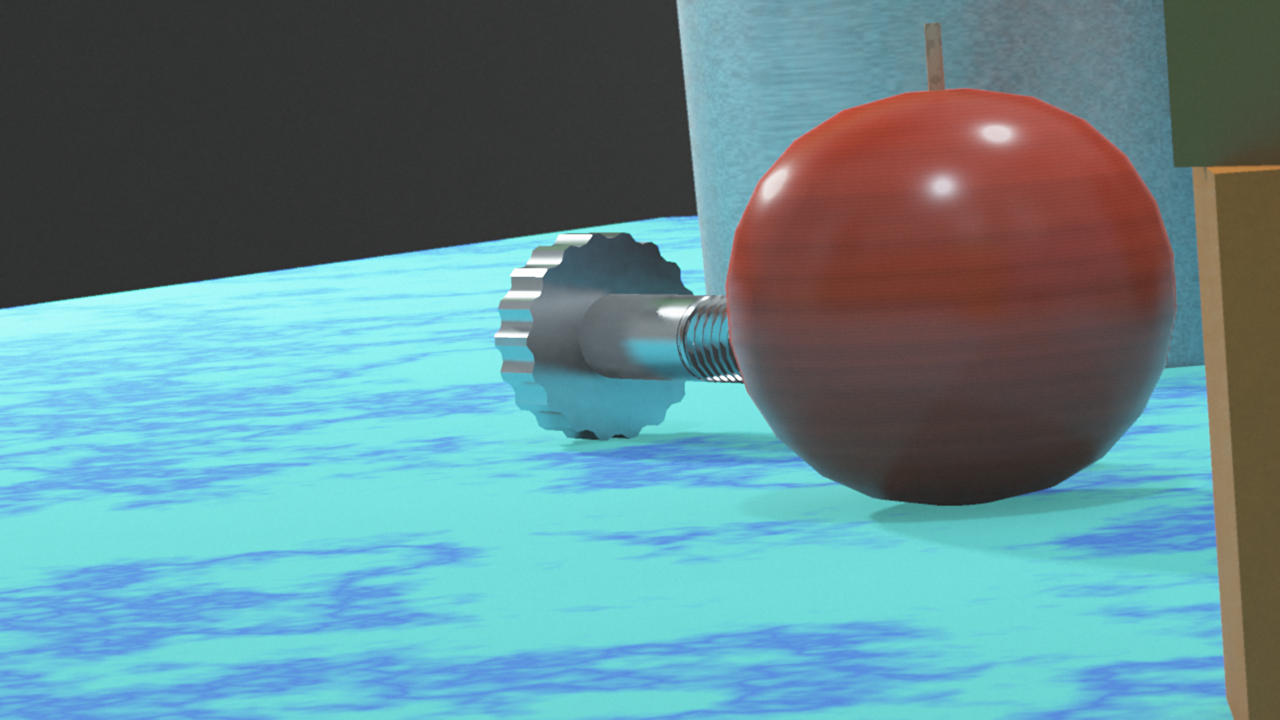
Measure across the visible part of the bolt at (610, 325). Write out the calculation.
Physical span ≈ 3.9 cm
Endpoints: (592, 232), (633, 437)
Span in pixels = √((633 − 592)² + (437 − 232)²) = 209 px
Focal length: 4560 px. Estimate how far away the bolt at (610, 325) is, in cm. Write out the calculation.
Depth = focal length × physical span / span in pixels = 4560 × 3.9 / 209 = 85.1 cm
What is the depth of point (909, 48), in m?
0.911
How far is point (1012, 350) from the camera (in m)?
0.655
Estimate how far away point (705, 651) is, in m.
0.546
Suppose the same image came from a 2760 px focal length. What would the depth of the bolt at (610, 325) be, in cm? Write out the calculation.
Depth = focal length × physical span / span in pixels = 2760 × 3.9 / 209 = 51.5 cm
